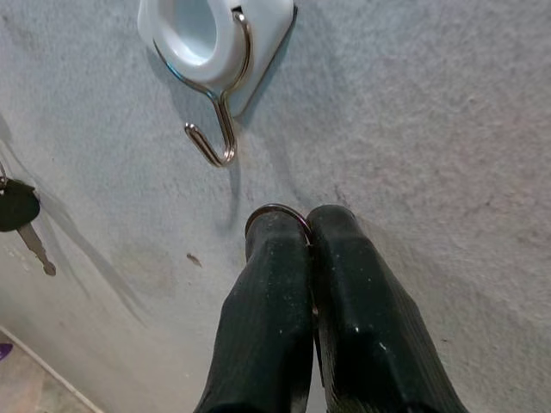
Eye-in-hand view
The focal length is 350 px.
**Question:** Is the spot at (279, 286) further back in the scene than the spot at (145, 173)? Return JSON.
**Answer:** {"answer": false}

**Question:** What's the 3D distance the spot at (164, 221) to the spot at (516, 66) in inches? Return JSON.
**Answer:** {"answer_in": 5.8}

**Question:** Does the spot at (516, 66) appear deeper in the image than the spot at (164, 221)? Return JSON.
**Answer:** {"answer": false}

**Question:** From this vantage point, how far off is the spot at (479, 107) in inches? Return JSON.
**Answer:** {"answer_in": 2.8}

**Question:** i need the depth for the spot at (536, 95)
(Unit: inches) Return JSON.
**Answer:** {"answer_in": 2.6}

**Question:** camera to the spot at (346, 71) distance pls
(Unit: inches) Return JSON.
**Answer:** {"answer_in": 3.2}

